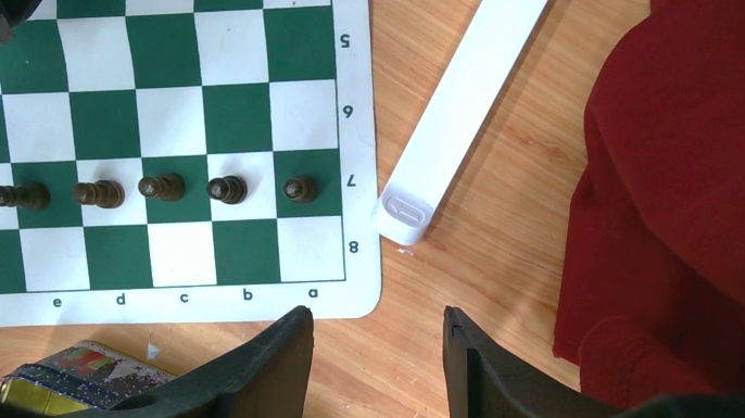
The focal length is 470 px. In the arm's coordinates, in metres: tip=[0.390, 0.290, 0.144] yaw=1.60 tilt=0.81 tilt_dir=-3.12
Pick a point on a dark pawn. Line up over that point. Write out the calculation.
Dark pawn: pixel (26, 195)
Where the gripper would land: (385, 280)
Offset right in the image ~ -0.192 m
Offset up in the image ~ 0.047 m
Image right, in the arm's axes = (cos(yaw), sin(yaw)) = (cos(1.60), sin(1.60)) = (-0.029, 1.000)
Image up, in the arm's axes = (-sin(yaw), cos(yaw)) = (-1.000, -0.029)
Move = offset right * image right + offset up * image up = -0.192 * (-0.029, 1.000) + 0.047 * (-1.000, -0.029) = (-0.041, -0.193) m
Goal = tip + move = (0.390, 0.290) + (-0.041, -0.193) = (0.349, 0.097) m
Distance to move = sqrt((-0.041)**2 + (-0.193)**2) = 0.197 m
Lined up already (within 0.02 m)? 0.197 >= 0.02, so no
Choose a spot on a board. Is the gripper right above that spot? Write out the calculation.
Board: pixel (202, 89)
Where the gripper would land: (385, 280)
Offset right in the image ~ -0.099 m
Offset up in the image ~ 0.105 m
Image right, in the arm's axes = (cos(yaw), sin(yaw)) = (cos(1.60), sin(1.60)) = (-0.029, 1.000)
Image up, in the arm's axes = (-sin(yaw), cos(yaw)) = (-1.000, -0.029)
Move = offset right * image right + offset up * image up = -0.099 * (-0.029, 1.000) + 0.105 * (-1.000, -0.029) = (-0.102, -0.102) m
Goal = tip + move = (0.390, 0.290) + (-0.102, -0.102) = (0.288, 0.188) m
Distance to move = sqrt((-0.102)**2 + (-0.102)**2) = 0.144 m
Lined up (within 0.02 m)? 0.144 >= 0.02, so no
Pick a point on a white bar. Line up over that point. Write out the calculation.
White bar: pixel (404, 190)
Where the gripper would land: (385, 280)
Offset right in the image ~ 0.010 m
Offset up in the image ~ 0.049 m
Image right, in the arm's axes = (cos(yaw), sin(yaw)) = (cos(1.60), sin(1.60)) = (-0.029, 1.000)
Image up, in the arm's axes = (-sin(yaw), cos(yaw)) = (-1.000, -0.029)
Move = offset right * image right + offset up * image up = 0.010 * (-0.029, 1.000) + 0.049 * (-1.000, -0.029) = (-0.049, 0.009) m
Goal = tip + move = (0.390, 0.290) + (-0.049, 0.009) = (0.341, 0.299) m
Distance to move = sqrt((-0.049)**2 + 0.009**2) = 0.050 m
Lined up already (within 0.02 m)? 0.050 >= 0.02, so no
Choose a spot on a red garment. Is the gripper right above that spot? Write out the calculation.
Red garment: pixel (711, 162)
Where the gripper would land: (385, 280)
Offset right in the image ~ 0.123 m
Offset up in the image ~ 0.053 m
Image right, in the arm's axes = (cos(yaw), sin(yaw)) = (cos(1.60), sin(1.60)) = (-0.029, 1.000)
Image up, in the arm's axes = (-sin(yaw), cos(yaw)) = (-1.000, -0.029)
Move = offset right * image right + offset up * image up = 0.123 * (-0.029, 1.000) + 0.053 * (-1.000, -0.029) = (-0.057, 0.121) m
Goal = tip + move = (0.390, 0.290) + (-0.057, 0.121) = (0.333, 0.411) m
Distance to move = sqrt((-0.057)**2 + 0.121**2) = 0.134 m
Lined up (within 0.02 m)? 0.134 >= 0.02, so no
